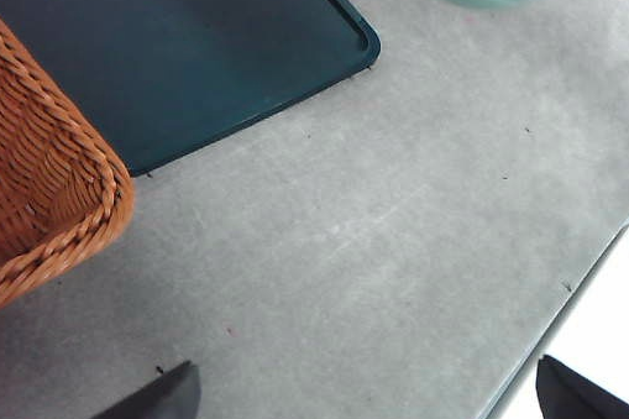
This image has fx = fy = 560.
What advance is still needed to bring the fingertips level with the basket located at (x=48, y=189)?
0.179 m.
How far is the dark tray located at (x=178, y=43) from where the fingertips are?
0.353 m.
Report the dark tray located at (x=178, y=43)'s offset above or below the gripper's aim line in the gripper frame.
0.061 m up.
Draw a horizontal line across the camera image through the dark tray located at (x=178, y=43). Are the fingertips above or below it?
Below.
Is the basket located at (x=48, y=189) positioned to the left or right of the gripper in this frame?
Left.
